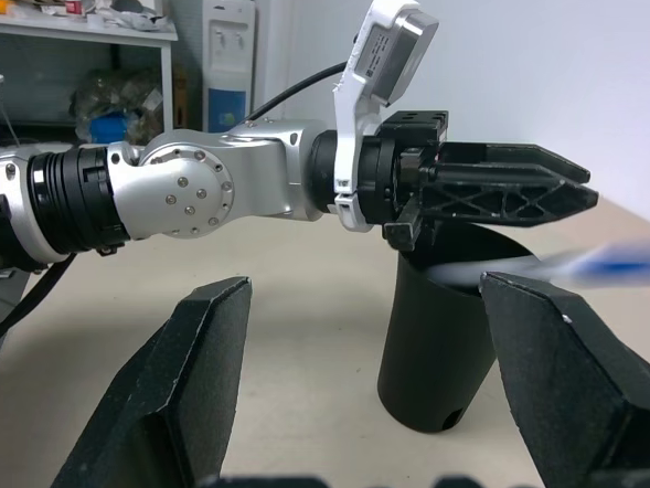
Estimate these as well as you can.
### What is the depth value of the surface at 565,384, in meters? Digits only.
0.071

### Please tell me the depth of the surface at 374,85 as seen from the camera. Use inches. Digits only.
8.0

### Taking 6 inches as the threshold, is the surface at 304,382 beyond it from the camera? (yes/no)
yes

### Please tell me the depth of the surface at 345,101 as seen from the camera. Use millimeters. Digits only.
207

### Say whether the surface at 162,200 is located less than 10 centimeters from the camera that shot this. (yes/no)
no

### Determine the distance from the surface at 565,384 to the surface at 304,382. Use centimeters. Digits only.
22.8

